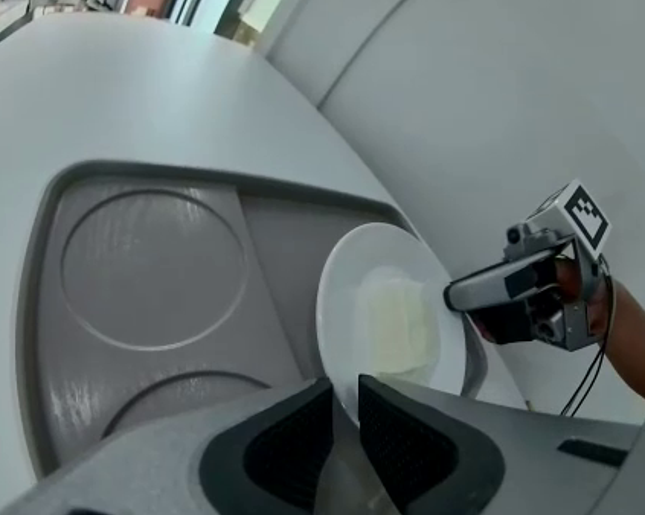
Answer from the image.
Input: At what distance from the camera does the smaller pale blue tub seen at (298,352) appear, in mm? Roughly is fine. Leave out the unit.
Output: can't see any smaller pale blue tub
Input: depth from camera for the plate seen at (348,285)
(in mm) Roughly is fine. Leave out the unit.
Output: 145
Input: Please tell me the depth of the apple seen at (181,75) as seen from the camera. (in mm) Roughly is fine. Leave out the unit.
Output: apple not visible
